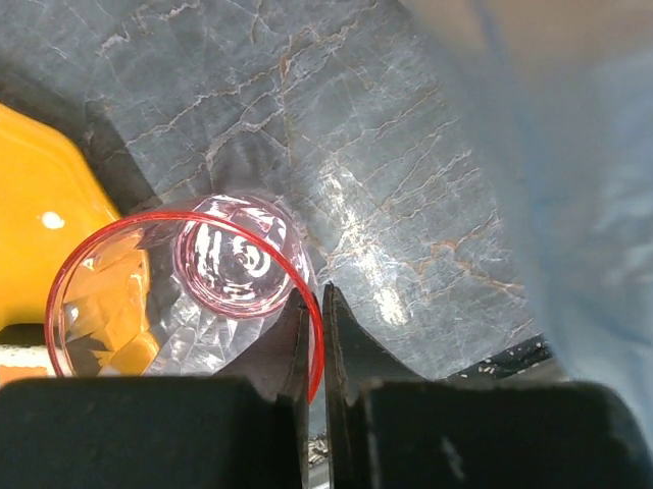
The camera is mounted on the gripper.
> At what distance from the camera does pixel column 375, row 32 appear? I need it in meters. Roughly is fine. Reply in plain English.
0.20 meters or so.
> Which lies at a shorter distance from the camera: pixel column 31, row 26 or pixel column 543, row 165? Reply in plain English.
Pixel column 31, row 26, by the look of it.
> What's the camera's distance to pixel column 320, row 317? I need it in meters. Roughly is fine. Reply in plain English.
Estimated at 0.11 meters.
